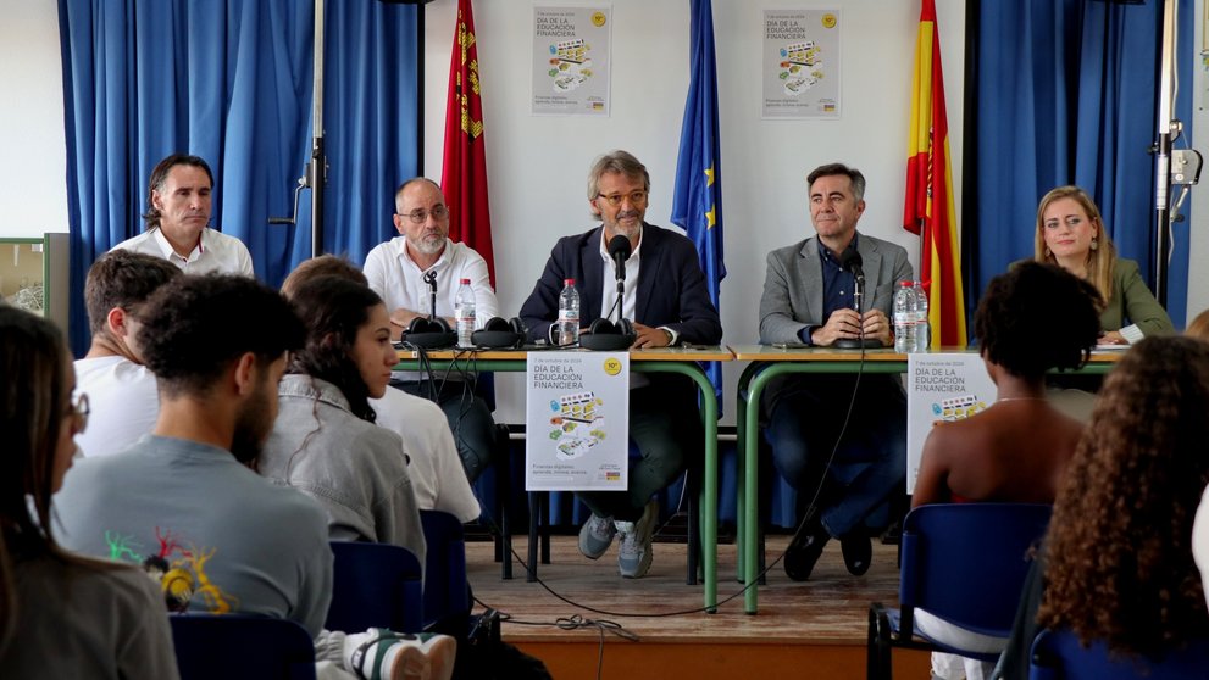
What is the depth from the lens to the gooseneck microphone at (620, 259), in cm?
379.1
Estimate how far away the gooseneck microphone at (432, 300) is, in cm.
385.2
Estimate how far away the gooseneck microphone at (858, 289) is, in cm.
367.4
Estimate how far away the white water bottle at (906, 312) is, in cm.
365.6
